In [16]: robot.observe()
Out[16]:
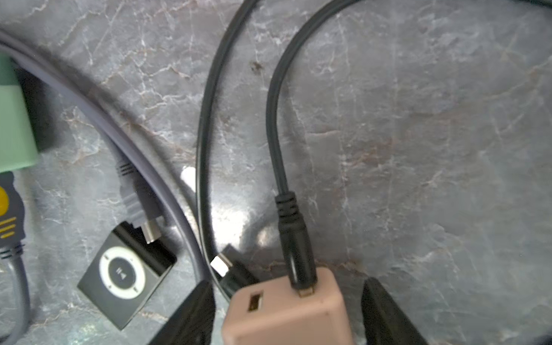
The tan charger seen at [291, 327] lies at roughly seven centimetres from the camera.
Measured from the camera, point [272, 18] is nine centimetres away.
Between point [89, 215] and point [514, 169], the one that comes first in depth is point [514, 169].
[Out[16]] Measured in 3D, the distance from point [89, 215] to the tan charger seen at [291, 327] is eleven centimetres.
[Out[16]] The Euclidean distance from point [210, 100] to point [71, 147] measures eight centimetres.
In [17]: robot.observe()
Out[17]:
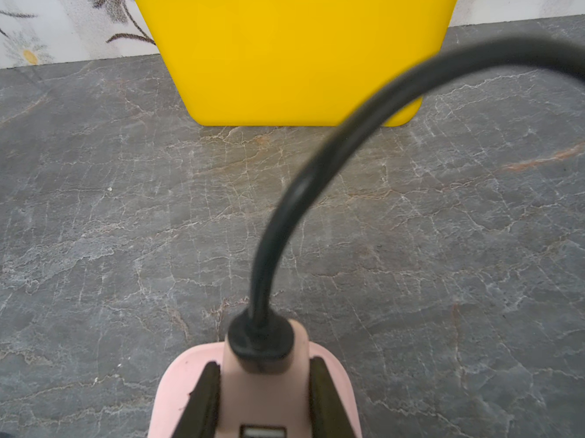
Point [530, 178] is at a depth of twenty-two centimetres.
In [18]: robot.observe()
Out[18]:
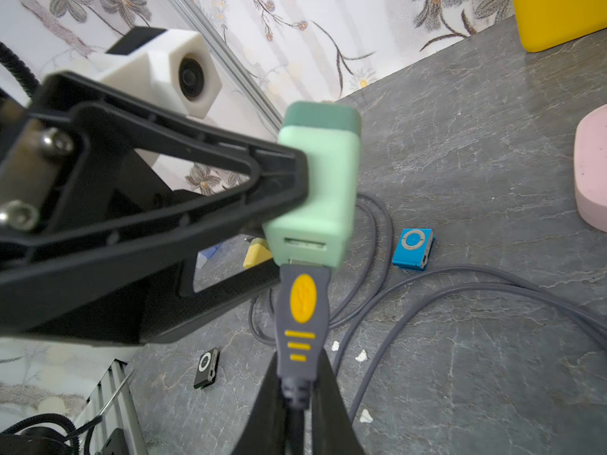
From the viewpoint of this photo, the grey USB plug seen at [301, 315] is eight centimetres away.
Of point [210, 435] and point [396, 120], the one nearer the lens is point [210, 435].
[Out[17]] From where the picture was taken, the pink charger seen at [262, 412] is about seven centimetres away.
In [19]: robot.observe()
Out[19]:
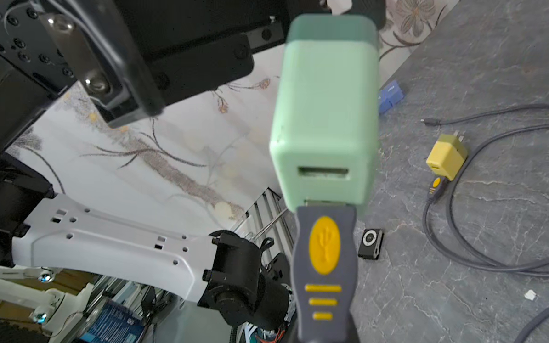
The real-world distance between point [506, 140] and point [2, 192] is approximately fifty-seven centimetres.
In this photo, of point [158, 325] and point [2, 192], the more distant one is point [158, 325].
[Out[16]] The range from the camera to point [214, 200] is eleven centimetres.
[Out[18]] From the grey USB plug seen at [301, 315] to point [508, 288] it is nineteen centimetres.
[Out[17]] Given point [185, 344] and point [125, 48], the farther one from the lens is point [125, 48].
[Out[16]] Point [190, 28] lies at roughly ten centimetres from the camera.
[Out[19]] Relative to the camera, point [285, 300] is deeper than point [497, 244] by seventeen centimetres.
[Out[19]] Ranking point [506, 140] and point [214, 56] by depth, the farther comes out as point [506, 140].
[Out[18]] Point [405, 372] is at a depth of twenty centimetres.
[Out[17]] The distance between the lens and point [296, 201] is six centimetres.
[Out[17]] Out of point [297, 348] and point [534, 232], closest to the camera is point [297, 348].
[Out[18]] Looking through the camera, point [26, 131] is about six centimetres away.
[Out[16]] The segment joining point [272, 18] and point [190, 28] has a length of three centimetres.
